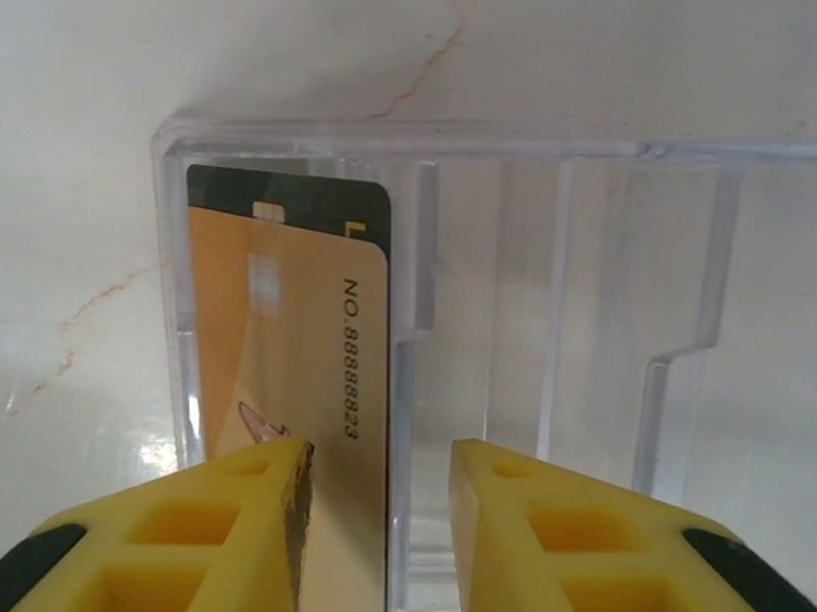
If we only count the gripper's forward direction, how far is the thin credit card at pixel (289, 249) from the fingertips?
0.5 inches

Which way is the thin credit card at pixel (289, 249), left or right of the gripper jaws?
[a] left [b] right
[a]

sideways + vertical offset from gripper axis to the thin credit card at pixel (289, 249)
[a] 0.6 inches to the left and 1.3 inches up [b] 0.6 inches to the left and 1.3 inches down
[a]

